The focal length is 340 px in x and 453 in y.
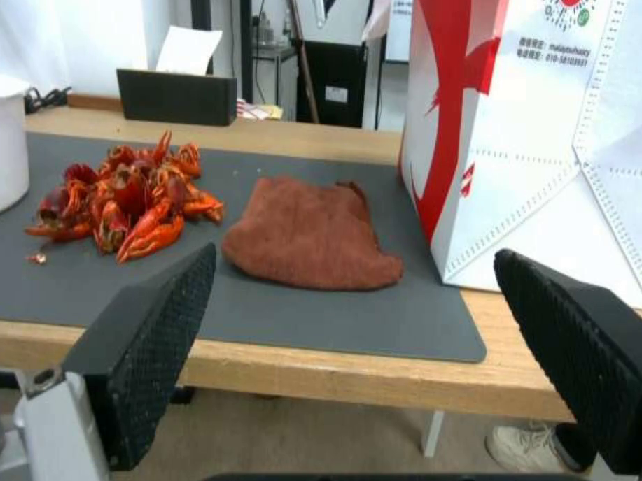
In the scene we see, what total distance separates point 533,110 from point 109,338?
260mm

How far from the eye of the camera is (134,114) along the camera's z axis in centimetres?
74.1

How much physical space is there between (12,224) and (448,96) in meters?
0.437

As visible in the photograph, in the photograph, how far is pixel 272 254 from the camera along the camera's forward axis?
1.000 ft

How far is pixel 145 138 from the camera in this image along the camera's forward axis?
0.636 m

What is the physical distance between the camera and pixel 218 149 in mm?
600

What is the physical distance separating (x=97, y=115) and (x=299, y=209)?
62.2 cm

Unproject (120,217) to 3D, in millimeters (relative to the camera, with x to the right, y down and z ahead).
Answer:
(-190, -17, 324)

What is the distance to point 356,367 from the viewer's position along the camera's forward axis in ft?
0.778

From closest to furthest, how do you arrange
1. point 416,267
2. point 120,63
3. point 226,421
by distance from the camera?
point 416,267 < point 120,63 < point 226,421

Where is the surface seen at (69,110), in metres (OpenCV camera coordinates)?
(-0.566, -0.220, 0.771)

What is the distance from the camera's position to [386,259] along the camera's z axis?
31.2 centimetres

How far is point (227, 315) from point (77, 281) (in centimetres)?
13.4

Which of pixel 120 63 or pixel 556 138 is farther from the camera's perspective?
pixel 120 63

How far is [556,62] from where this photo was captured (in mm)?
219

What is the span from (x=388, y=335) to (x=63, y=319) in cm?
24.2

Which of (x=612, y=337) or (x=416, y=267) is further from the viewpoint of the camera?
(x=416, y=267)

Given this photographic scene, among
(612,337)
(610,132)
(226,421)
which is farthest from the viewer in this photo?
(226,421)

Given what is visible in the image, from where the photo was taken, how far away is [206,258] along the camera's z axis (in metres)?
0.115

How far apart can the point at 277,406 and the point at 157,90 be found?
0.827 meters

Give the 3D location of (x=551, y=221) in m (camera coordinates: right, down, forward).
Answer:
(0.174, -0.011, 0.255)

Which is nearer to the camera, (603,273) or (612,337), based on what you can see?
(612,337)

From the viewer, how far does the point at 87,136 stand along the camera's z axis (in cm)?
62.8
